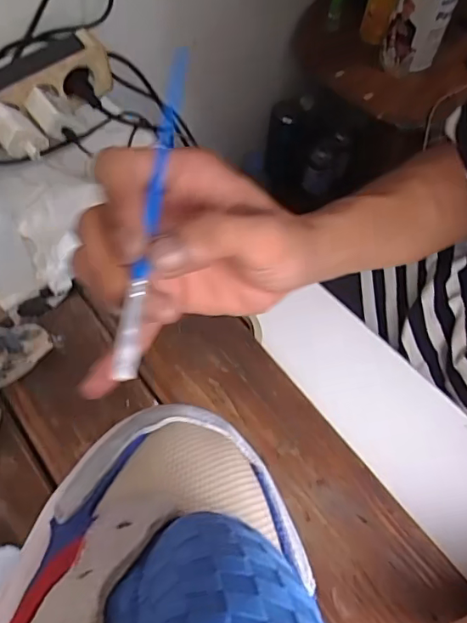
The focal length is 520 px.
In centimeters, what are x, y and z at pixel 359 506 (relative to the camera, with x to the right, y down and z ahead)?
(8.6, 13.3, 35.2)

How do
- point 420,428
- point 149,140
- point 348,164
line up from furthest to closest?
point 348,164 > point 149,140 > point 420,428

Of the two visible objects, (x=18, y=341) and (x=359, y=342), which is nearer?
(x=18, y=341)

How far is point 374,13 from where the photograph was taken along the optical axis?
0.872 m

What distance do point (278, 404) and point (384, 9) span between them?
0.763 metres

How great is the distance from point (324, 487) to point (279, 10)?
93.5cm

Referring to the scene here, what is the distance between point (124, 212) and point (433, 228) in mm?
273

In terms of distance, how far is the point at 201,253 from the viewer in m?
0.216

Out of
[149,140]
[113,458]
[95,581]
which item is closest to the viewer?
[95,581]

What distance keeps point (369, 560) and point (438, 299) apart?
25.3 cm

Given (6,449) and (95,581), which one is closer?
(95,581)

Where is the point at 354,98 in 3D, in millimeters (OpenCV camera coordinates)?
(194, -342, 852)

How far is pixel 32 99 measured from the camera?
1.712 feet

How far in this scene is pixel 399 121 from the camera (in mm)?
853

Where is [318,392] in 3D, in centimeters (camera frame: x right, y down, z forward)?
(7.6, 7.2, 46.5)

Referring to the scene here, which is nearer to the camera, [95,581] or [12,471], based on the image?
[95,581]

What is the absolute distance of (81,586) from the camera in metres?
0.105

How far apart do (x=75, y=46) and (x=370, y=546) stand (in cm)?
55.9

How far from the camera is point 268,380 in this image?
0.397m

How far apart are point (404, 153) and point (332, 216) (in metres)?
1.019

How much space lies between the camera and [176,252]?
0.212 metres

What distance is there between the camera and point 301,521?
345 millimetres

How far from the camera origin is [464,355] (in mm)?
466
